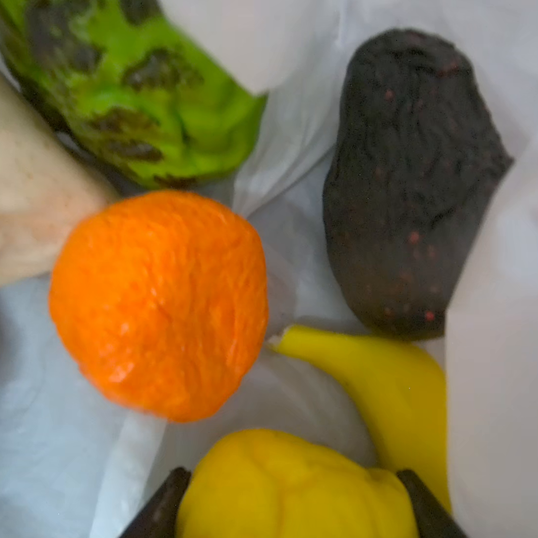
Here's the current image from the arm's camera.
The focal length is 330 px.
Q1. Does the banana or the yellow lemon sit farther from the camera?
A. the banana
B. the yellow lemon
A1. A

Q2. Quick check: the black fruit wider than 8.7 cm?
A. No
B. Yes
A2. A

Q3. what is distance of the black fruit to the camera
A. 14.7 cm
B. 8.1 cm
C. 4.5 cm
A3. B

